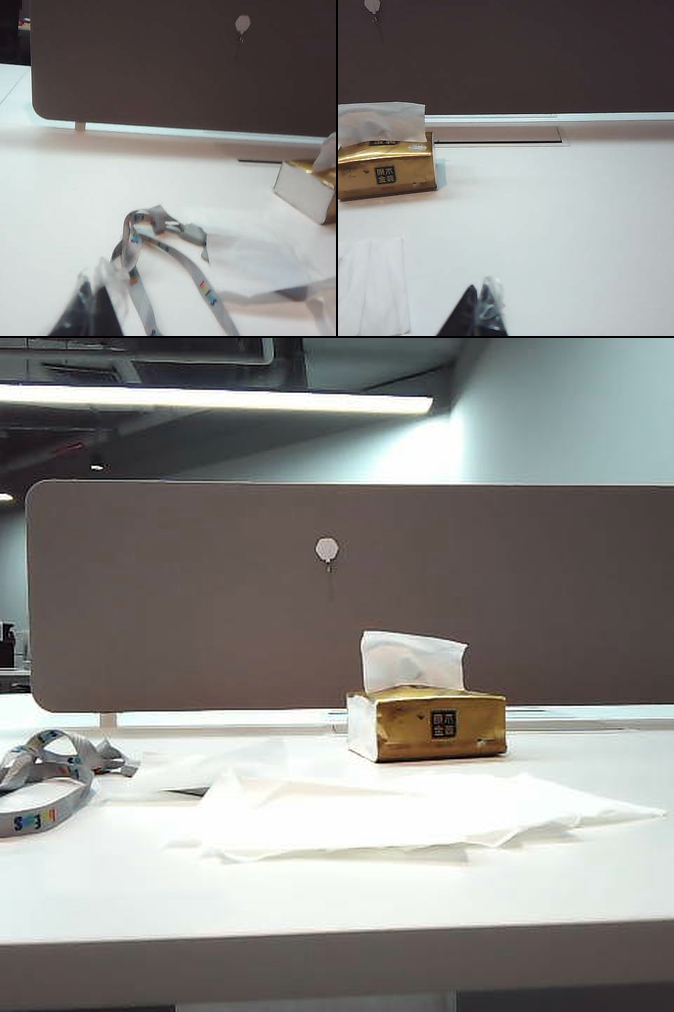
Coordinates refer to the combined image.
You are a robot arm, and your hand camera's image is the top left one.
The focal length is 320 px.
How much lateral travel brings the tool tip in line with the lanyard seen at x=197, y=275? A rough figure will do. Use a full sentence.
The left/right gap between the gripper fingers and the lanyard seen at x=197, y=275 measures 0.08 m right.
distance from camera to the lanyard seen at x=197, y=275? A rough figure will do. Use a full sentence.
The camera is separated from the lanyard seen at x=197, y=275 by 0.33 m.
